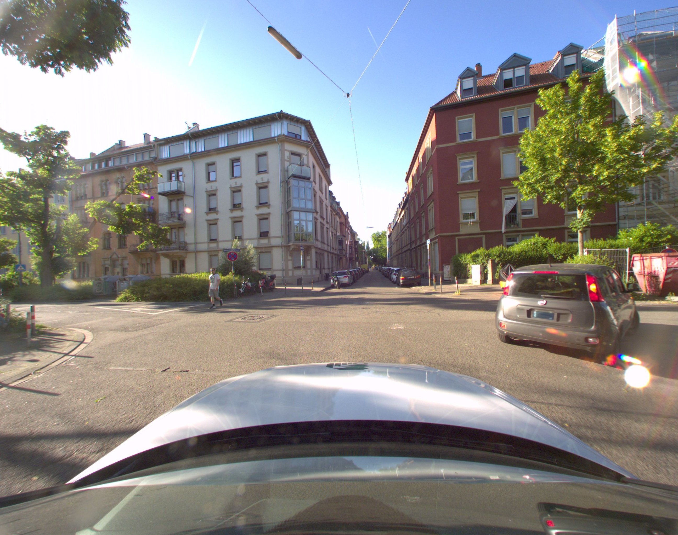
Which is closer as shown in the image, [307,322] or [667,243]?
[307,322]

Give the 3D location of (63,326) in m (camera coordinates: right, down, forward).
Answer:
(-9.65, 2.07, 8.73)

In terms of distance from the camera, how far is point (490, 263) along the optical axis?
1629 cm

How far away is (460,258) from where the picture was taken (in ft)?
61.6

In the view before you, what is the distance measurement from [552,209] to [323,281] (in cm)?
2215

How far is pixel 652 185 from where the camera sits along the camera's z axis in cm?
1766

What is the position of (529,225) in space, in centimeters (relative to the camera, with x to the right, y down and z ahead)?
(1425, -310, 1942)

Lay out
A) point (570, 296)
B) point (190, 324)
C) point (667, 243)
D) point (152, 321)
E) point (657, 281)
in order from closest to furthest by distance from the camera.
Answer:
1. point (570, 296)
2. point (190, 324)
3. point (152, 321)
4. point (657, 281)
5. point (667, 243)

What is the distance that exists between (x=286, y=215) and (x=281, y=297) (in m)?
11.8

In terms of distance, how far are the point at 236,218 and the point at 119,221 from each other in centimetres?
951

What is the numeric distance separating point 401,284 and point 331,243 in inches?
855

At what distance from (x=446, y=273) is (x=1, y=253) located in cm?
4001

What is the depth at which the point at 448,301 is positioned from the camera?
10882 millimetres

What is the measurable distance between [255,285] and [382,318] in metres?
11.2

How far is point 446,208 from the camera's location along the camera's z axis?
830 inches

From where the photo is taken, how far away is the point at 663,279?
31.1 ft

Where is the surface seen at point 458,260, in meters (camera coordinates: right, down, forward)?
(8.58, -0.39, 18.96)

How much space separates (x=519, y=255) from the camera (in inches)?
623

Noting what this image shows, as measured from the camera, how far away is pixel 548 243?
53.4ft

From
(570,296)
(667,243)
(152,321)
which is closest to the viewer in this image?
(570,296)

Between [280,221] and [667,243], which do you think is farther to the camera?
[280,221]

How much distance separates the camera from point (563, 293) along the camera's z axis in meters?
4.00

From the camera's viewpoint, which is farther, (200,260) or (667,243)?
(200,260)
